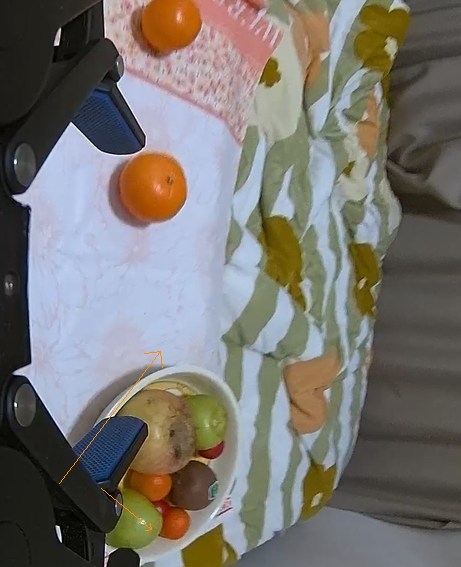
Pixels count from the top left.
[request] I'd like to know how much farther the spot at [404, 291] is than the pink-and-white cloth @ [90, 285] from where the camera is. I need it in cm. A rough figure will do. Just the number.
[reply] 108
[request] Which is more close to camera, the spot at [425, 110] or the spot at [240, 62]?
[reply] spot at [240, 62]
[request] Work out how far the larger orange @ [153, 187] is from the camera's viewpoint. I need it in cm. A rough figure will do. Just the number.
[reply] 31
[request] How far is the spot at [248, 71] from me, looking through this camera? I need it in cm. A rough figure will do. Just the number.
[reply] 47
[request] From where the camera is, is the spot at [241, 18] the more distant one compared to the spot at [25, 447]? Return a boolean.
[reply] True
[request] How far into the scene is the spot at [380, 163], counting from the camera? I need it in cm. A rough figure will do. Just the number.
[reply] 122
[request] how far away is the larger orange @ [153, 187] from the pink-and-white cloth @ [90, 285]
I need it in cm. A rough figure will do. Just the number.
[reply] 9
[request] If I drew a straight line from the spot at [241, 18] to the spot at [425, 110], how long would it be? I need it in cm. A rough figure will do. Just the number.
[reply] 106
